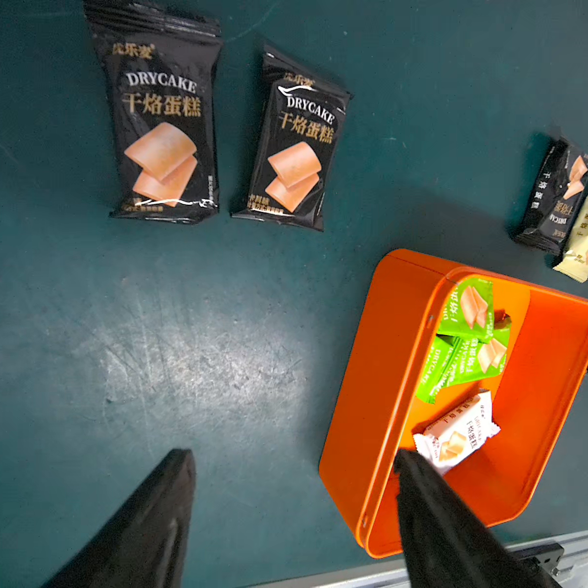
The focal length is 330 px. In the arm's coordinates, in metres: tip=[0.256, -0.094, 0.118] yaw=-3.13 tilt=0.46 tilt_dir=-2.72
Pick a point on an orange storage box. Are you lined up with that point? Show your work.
Orange storage box: pixel (380, 413)
Where the gripper would land: (219, 329)
Offset right in the image ≈ 0.086 m
Offset up in the image ≈ -0.052 m
Image right, in the arm's axes = (cos(yaw), sin(yaw)) = (cos(-3.13), sin(-3.13)) = (-1.000, -0.012)
Image up, in the arm's axes = (-sin(yaw), cos(yaw)) = (0.012, -1.000)
Move = offset right · image right + offset up · image up = 0.086 · (-1.000, -0.012) + (-0.052) · (0.012, -1.000) = (-0.087, 0.051) m
Target = tip + move = (0.256, -0.094) + (-0.087, 0.051) = (0.169, -0.043) m
Distance to move = √((-0.087)² + 0.051²) = 0.101 m
Lined up (within 0.02 m)? 0.101 ≥ 0.02, so no
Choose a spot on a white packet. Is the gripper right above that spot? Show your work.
White packet: pixel (458, 433)
Where the gripper would land: (219, 329)
Offset right in the image ≈ 0.192 m
Offset up in the image ≈ -0.118 m
Image right, in the arm's axes = (cos(yaw), sin(yaw)) = (cos(-3.13), sin(-3.13)) = (-1.000, -0.012)
Image up, in the arm's axes = (-sin(yaw), cos(yaw)) = (0.012, -1.000)
Move = offset right · image right + offset up · image up = 0.192 · (-1.000, -0.012) + (-0.118) · (0.012, -1.000) = (-0.193, 0.116) m
Target = tip + move = (0.256, -0.094) + (-0.193, 0.116) = (0.063, 0.022) m
Distance to move = √((-0.193)² + 0.116²) = 0.225 m
Lined up (within 0.02 m)? 0.225 ≥ 0.02, so no
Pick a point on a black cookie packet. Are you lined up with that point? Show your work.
Black cookie packet: pixel (556, 197)
Where the gripper would land: (219, 329)
Offset right in the image ≈ 0.261 m
Offset up in the image ≈ 0.063 m
Image right, in the arm's axes = (cos(yaw), sin(yaw)) = (cos(-3.13), sin(-3.13)) = (-1.000, -0.012)
Image up, in the arm's axes = (-sin(yaw), cos(yaw)) = (0.012, -1.000)
Move = offset right · image right + offset up · image up = 0.261 · (-1.000, -0.012) + 0.063 · (0.012, -1.000) = (-0.260, -0.066) m
Target = tip + move = (0.256, -0.094) + (-0.260, -0.066) = (-0.004, -0.160) m
Distance to move = √((-0.260)² + (-0.066)²) = 0.268 m
Lined up (within 0.02 m)? 0.268 ≥ 0.02, so no
